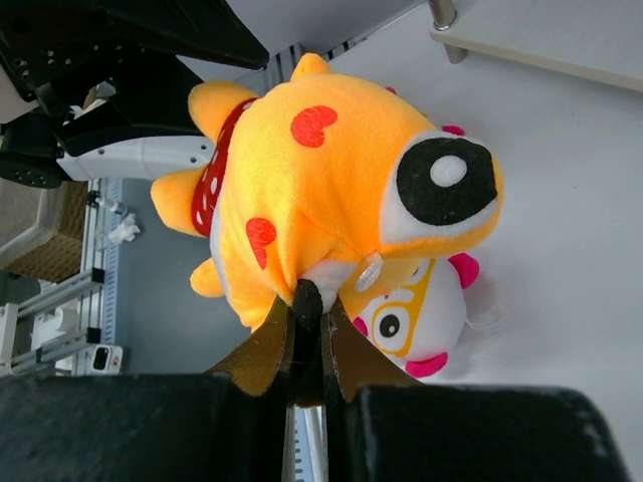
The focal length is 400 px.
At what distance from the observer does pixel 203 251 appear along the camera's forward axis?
661mm

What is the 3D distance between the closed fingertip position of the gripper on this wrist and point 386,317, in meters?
0.249

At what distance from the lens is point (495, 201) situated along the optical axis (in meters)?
0.111

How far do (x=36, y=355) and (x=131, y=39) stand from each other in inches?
32.62

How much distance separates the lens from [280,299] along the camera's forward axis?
125 millimetres

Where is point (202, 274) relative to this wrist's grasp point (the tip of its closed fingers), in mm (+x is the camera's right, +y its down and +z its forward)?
(-59, -4, 57)

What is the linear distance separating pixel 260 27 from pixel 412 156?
2.118 feet

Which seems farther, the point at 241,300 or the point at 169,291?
the point at 169,291

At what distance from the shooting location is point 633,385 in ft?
1.127

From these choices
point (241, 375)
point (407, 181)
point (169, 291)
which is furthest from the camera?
point (169, 291)

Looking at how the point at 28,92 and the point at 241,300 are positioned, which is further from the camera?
the point at 28,92

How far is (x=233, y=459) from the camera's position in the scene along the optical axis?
3.2 centimetres

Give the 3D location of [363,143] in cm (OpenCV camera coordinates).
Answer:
(1.3, -3.2, 12.5)

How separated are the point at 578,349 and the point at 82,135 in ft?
1.476

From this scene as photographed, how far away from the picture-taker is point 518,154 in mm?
450

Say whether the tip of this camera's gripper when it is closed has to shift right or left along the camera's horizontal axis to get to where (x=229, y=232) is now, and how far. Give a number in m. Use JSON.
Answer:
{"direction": "left", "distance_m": 0.029}

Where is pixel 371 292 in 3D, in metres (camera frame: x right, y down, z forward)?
(0.018, 0.017, 0.139)

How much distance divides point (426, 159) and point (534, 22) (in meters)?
0.414

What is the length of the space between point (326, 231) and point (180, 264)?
61.4cm

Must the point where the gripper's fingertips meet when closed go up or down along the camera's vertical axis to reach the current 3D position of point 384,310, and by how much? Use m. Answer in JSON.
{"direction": "down", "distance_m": 0.045}

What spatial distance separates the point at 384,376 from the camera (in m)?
0.075

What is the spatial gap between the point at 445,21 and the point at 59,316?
86.3cm

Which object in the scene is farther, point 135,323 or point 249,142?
point 135,323

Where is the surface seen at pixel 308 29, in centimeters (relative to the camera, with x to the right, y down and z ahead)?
(-2.1, -37.0, 67.3)

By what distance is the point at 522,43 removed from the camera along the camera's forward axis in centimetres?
41.6

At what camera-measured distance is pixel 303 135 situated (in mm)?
125

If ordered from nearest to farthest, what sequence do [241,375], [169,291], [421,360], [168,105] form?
[241,375] < [168,105] < [421,360] < [169,291]
